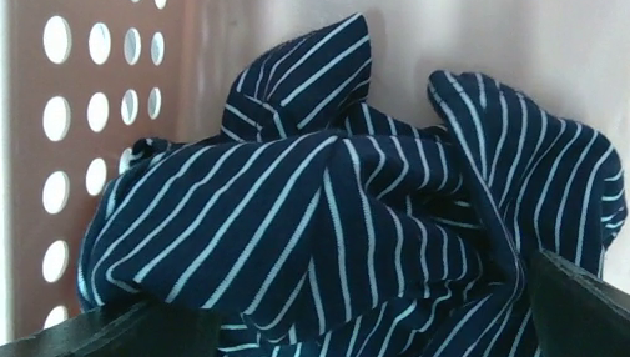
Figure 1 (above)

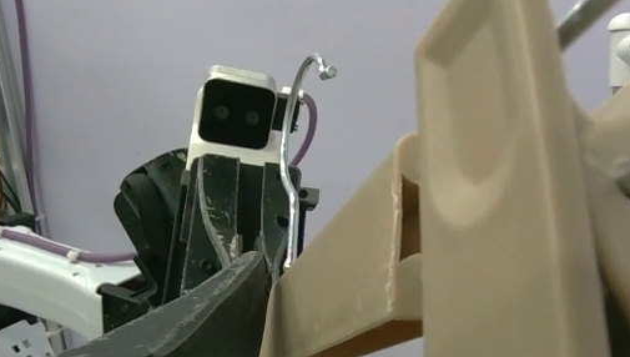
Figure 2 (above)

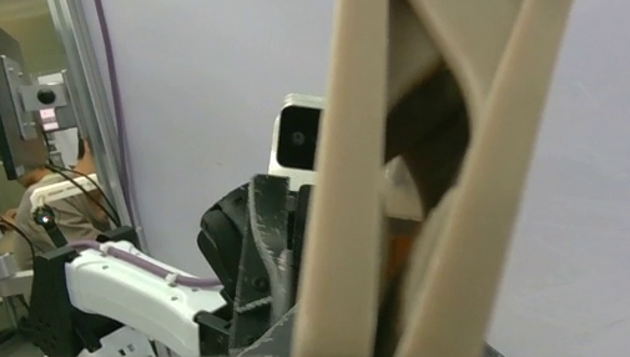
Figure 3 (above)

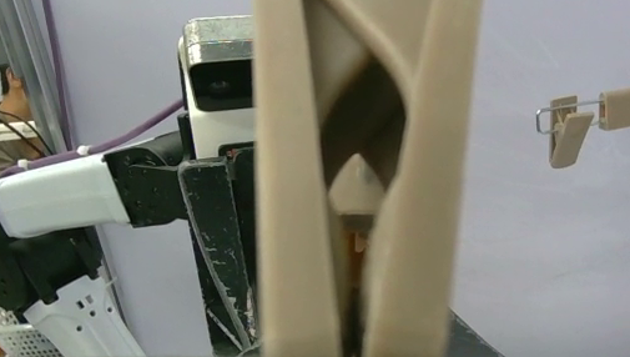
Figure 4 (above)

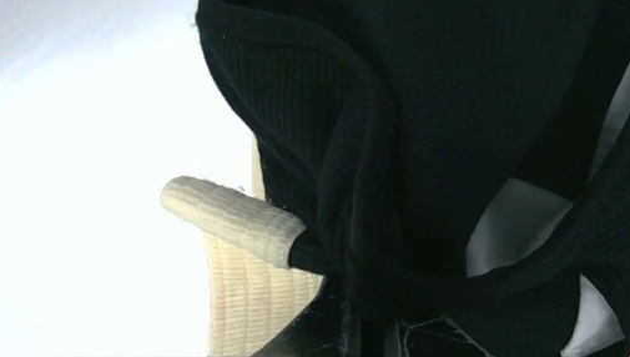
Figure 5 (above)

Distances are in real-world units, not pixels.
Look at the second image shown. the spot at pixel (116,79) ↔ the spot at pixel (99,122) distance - 68 mm.
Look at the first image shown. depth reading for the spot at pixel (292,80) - 153 mm.
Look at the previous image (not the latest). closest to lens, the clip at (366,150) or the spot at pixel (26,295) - The clip at (366,150).
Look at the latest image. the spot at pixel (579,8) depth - 116 mm.
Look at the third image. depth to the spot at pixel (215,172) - 825 mm.
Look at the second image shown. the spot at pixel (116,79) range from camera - 782 mm.
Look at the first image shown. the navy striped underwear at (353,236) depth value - 115 mm.
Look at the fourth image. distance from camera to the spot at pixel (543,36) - 646 mm.
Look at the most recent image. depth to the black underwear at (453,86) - 115 mm.
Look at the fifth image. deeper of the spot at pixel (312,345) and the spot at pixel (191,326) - The spot at pixel (191,326).
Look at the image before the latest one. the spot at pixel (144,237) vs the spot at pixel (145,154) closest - The spot at pixel (145,154).
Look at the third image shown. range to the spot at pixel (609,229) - 666 mm.
